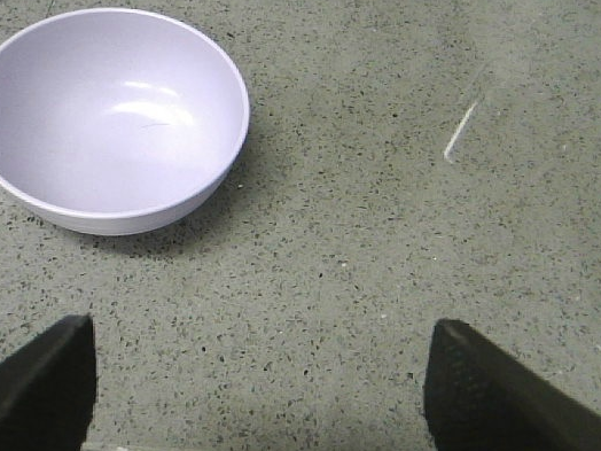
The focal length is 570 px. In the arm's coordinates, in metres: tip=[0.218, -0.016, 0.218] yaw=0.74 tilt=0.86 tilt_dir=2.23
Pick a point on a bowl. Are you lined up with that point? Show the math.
Bowl: pixel (108, 115)
Going straight down, the gripper lands at: (225, 447)
Offset right in the image: about -0.074 m
Offset up in the image: about 0.175 m
Image right, in the arm's axes = (cos(yaw), sin(yaw)) = (cos(0.74), sin(0.74)) = (0.738, 0.674)
Image up, in the arm's axes = (-sin(yaw), cos(yaw)) = (-0.674, 0.738)
Move = offset right * image right + offset up * image up = -0.074 * (0.738, 0.674) + 0.175 * (-0.674, 0.738) = (-0.173, 0.079) m
Goal = tip + move = (0.218, -0.016) + (-0.173, 0.079) = (0.045, 0.063) m
Length of the move = sqrt((-0.173)^2 + 0.079^2) = 0.190 m
Lined up (within 0.02 m)? 0.190 >= 0.02, so no
